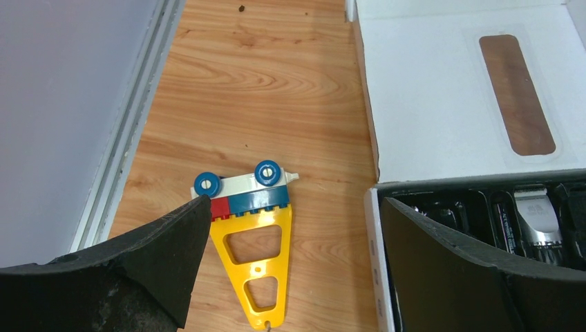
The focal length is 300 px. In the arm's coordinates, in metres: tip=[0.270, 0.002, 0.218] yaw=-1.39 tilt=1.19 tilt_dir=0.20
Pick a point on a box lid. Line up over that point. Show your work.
Box lid: pixel (438, 128)
Spot straight below the gripper: (305, 236)
Offset right in the image ≈ 0.142 m
Offset up in the image ≈ 0.107 m
Image right, in the arm's axes = (cos(yaw), sin(yaw)) = (cos(-1.39), sin(-1.39)) = (0.180, -0.984)
Image up, in the arm's axes = (-sin(yaw), cos(yaw)) = (0.984, 0.180)
Move = offset right · image right + offset up · image up = 0.142 · (0.180, -0.984) + 0.107 · (0.984, 0.180) = (0.131, -0.120) m
Target = tip + move = (0.270, 0.002) + (0.131, -0.120) = (0.401, -0.118) m
Length of the move = √(0.131² + (-0.120)²) = 0.178 m
Already lined up (within 0.02 m)? 0.178 ≥ 0.02, so no
